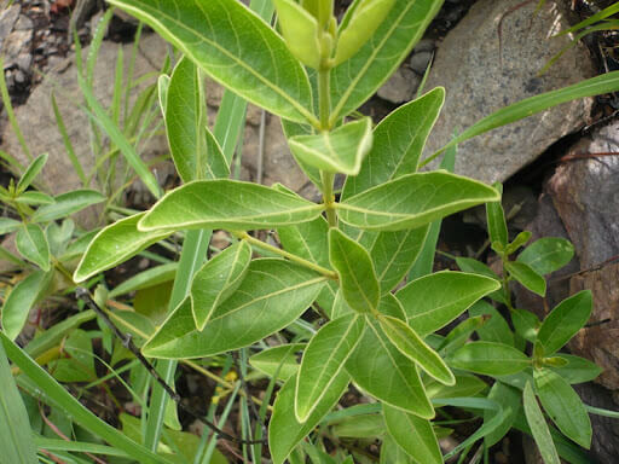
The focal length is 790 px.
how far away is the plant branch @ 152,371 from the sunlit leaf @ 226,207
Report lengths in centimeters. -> About 13.1cm.
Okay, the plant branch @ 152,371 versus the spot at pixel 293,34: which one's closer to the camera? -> The spot at pixel 293,34.
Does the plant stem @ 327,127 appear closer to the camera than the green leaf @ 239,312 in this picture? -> Yes.
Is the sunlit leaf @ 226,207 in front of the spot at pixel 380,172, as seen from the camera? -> Yes.
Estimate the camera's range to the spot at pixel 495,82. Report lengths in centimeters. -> About 53.0cm.
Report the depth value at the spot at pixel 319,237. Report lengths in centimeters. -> About 36.4cm.
